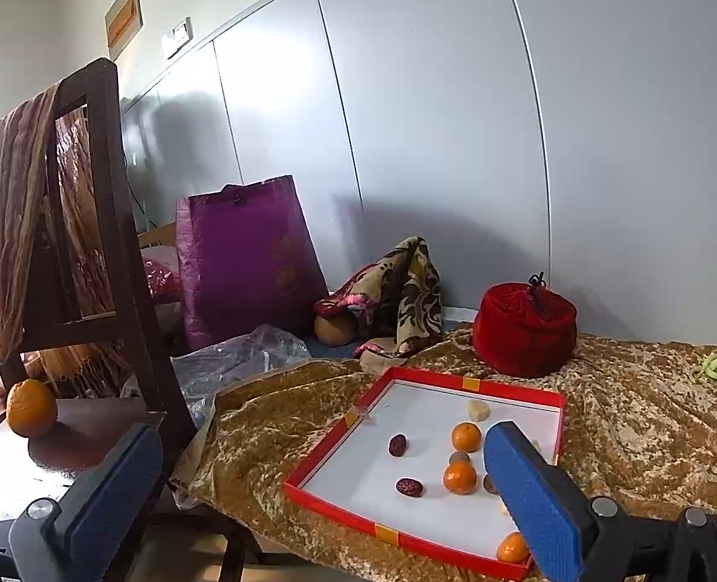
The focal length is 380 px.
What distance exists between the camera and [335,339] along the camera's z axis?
27.87 inches

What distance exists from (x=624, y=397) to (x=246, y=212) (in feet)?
2.072

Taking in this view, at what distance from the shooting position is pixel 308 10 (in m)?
0.666

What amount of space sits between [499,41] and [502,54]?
0.079 ft

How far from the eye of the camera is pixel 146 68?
1.071 m

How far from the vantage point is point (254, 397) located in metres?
0.521

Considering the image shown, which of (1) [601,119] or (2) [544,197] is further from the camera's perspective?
(2) [544,197]

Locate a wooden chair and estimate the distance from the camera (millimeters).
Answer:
[117, 238], 395 millimeters

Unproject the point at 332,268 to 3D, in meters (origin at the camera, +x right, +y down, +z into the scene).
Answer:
(-0.062, -0.054, 0.925)

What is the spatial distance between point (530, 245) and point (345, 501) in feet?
1.674

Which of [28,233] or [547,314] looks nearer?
[28,233]

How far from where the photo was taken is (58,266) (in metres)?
0.408

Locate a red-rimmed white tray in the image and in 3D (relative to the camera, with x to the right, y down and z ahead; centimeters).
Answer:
(516, 394), at (21.7, 13.7, 47.8)

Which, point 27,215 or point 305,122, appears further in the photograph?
point 305,122

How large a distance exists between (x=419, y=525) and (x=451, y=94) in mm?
645

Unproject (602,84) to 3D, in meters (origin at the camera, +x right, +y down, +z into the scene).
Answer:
(0.385, -0.323, 0.440)

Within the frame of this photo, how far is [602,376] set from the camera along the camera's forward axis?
0.484 metres

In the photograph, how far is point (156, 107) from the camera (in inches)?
43.76

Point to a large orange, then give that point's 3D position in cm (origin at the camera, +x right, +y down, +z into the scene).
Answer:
(31,408), at (-45.0, 15.7, 36.7)

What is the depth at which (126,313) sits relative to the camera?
0.410m

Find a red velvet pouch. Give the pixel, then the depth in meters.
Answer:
(525, 329), 0.519 meters

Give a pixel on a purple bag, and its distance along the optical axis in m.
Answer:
[245, 264], 0.604 m
